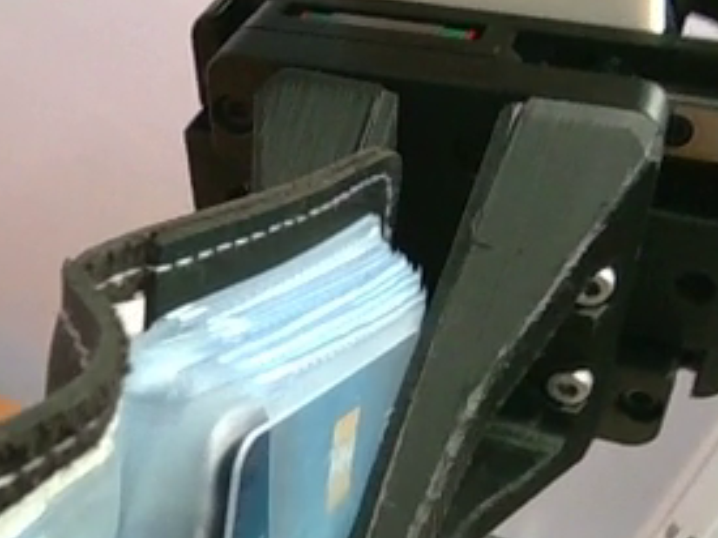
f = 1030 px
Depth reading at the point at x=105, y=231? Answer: The distance from the camera to the point at x=105, y=231 comes out to 79.1 centimeters.
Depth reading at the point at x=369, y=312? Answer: The distance from the camera to the point at x=369, y=312 comes out to 11.4 centimeters.
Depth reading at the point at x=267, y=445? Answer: The distance from the camera to the point at x=267, y=445 comes out to 8.7 centimeters.
